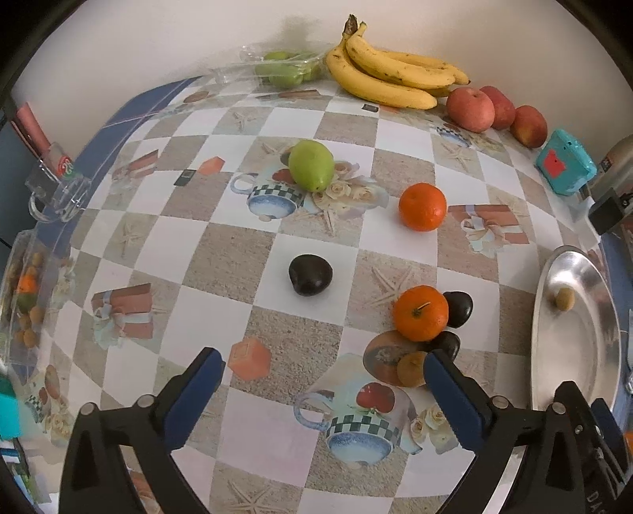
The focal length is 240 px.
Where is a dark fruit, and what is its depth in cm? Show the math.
Location: (311, 272)
Endpoints: (290, 280), (330, 267)
Span in the image = sqrt((330 - 290)^2 + (280 - 267)^2) = 42 px
Actual span ≈ 2.8 cm
Depth = focal length * actual span / span in the image = 240 * 2.8 / 42 = 16.0 cm
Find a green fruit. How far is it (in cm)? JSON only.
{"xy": [311, 161], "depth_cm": 17.9}
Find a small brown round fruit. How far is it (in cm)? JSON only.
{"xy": [410, 366], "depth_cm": 13.7}
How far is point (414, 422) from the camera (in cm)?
13.9
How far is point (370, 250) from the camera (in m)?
0.186
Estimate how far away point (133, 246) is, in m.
0.191
